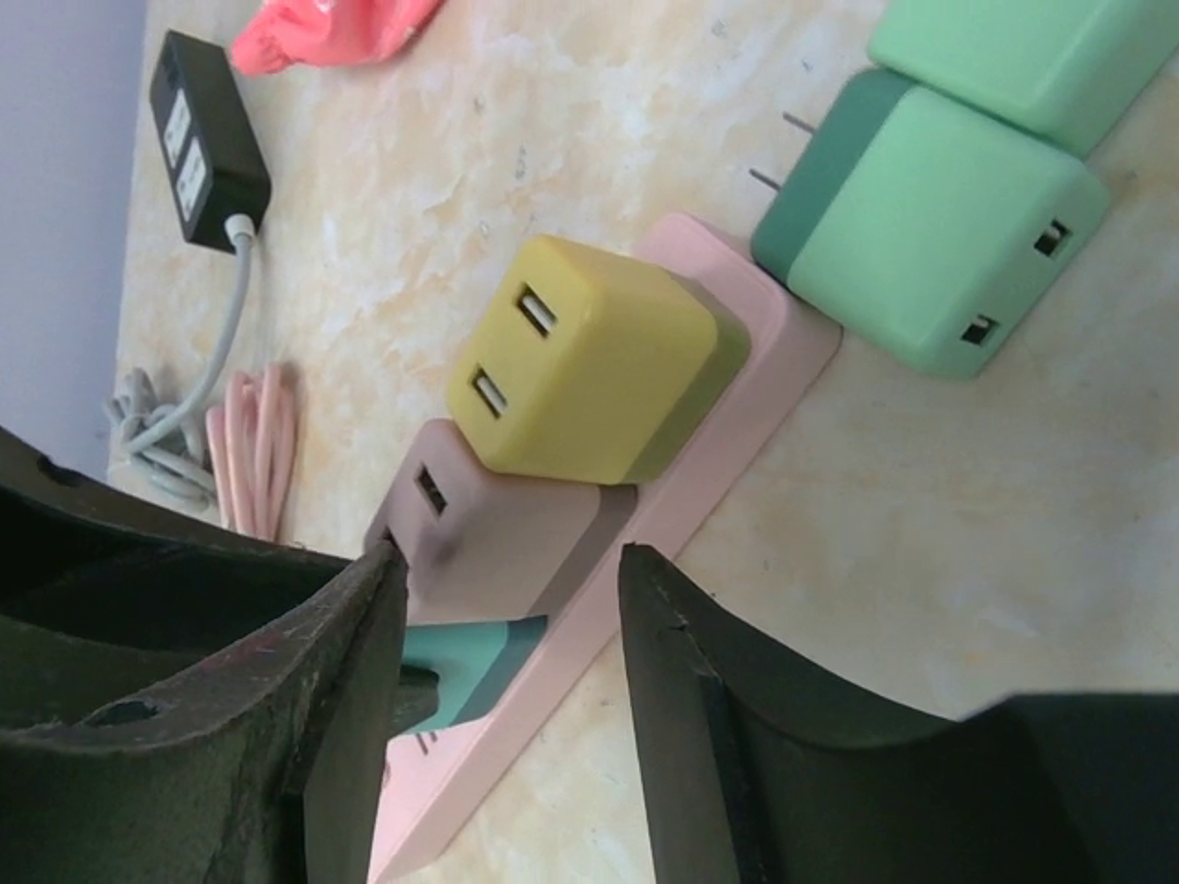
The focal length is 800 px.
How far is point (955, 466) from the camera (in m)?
0.152
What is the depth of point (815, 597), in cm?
17.2
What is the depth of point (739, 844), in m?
0.071
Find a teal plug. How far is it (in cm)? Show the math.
Location: (936, 212)
Endpoints: (807, 148), (1041, 293)
Size in the image = √((1041 − 807)² + (293 − 148)²) = 275 px
Physical size ≈ 4.8 cm
Depth = focal length × physical size / size in the image = 800 × 4.8 / 275 = 14.0 cm
